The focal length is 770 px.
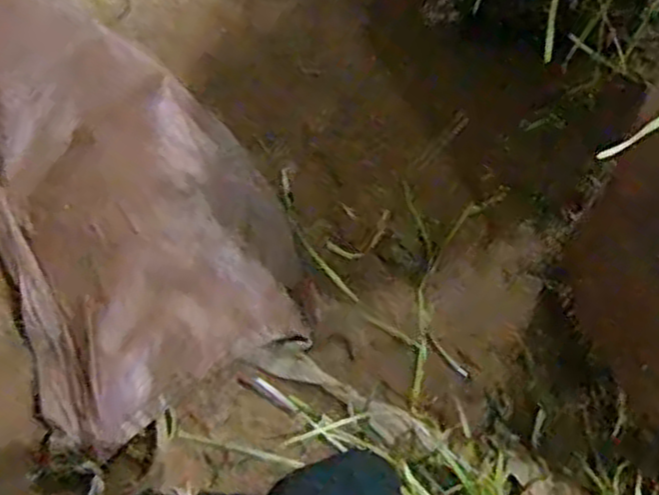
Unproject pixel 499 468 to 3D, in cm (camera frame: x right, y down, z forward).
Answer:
(18.0, 23.3, 81.3)

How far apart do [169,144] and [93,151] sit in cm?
10.1

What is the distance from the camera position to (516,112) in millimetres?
1022

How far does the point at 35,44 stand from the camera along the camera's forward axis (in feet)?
3.451

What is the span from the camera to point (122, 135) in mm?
1048

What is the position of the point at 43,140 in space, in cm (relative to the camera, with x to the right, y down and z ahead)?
(-37.5, -14.1, 104.3)

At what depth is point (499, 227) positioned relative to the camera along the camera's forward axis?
99.4 centimetres

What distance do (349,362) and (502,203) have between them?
297mm

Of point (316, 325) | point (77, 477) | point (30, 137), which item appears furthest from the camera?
point (30, 137)

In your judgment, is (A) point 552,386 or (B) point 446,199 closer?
(A) point 552,386

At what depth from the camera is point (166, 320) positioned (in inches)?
35.35

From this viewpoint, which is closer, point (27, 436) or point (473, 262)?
point (27, 436)

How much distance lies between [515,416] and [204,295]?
0.380 m

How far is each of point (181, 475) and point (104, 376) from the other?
138mm

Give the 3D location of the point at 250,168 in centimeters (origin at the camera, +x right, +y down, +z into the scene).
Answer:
(-10.2, -10.2, 100.8)

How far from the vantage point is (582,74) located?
99.6 centimetres

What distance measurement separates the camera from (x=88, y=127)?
105.4 cm

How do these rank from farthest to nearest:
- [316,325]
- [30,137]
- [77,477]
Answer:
1. [30,137]
2. [316,325]
3. [77,477]

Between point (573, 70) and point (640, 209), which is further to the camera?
point (573, 70)

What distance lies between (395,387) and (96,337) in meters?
0.343

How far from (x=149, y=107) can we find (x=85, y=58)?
0.105 metres

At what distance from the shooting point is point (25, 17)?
1.056m

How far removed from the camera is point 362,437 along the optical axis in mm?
861
